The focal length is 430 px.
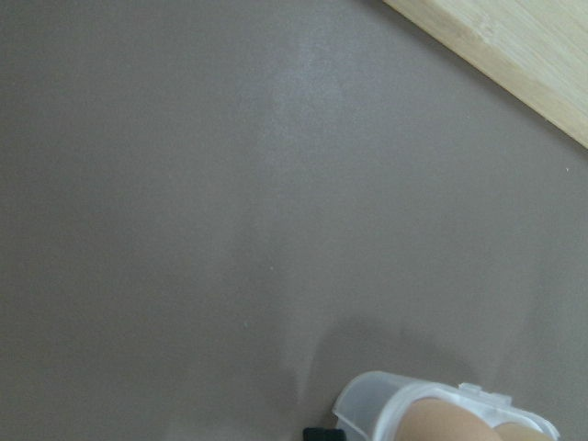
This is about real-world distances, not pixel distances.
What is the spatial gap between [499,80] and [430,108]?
0.187 ft

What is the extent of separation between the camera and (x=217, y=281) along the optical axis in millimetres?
164

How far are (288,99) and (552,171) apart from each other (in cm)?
18.7

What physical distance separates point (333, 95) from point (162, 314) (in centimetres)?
12.2

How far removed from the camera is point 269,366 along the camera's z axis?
0.170m

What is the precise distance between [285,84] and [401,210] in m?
0.082

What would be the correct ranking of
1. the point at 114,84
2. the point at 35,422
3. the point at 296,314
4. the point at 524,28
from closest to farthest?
the point at 35,422 < the point at 114,84 < the point at 296,314 < the point at 524,28

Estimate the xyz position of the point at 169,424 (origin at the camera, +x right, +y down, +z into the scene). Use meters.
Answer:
(-0.044, 0.071, 0.150)

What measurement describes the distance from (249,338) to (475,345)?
12.6 cm

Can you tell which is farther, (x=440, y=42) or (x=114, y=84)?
(x=440, y=42)

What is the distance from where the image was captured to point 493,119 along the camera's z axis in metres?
0.250

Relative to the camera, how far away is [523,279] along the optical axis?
0.246m

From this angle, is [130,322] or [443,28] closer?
[130,322]

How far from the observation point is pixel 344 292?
7.48 inches

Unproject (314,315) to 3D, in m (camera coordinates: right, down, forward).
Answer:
(0.009, 0.039, 0.182)

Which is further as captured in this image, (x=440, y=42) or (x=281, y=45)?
(x=440, y=42)

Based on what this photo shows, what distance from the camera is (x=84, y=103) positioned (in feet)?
0.492

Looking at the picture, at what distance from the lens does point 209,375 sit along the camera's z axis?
0.159 m

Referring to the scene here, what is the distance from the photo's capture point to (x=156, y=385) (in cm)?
15.0

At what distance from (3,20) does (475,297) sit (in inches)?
9.31

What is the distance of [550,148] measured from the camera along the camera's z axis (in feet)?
0.893

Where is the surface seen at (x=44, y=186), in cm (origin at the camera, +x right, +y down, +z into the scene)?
(-8.3, -1.2, 14.2)

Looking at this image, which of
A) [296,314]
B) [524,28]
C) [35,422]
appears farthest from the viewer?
[524,28]
